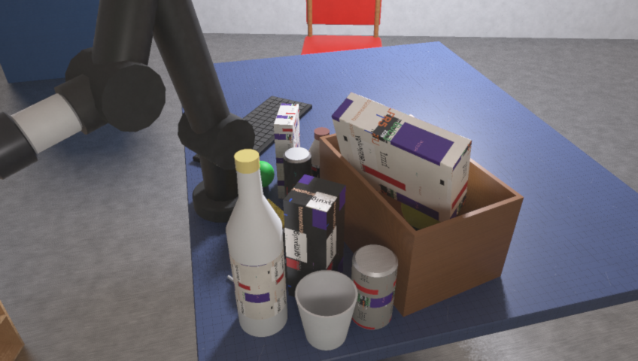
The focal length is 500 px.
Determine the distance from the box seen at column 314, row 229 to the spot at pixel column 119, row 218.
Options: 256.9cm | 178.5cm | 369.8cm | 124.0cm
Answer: 178.5cm
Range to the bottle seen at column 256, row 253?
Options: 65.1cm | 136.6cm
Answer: 65.1cm
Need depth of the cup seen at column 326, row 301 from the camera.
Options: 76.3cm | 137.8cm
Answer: 76.3cm
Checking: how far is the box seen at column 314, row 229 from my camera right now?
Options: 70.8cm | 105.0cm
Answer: 70.8cm
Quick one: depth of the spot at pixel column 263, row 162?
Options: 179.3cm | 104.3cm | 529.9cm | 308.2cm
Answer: 104.3cm
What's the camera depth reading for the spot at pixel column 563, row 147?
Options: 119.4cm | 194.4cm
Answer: 119.4cm
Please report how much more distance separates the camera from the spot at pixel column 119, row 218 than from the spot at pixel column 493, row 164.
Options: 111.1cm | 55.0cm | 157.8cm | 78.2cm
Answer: 111.1cm
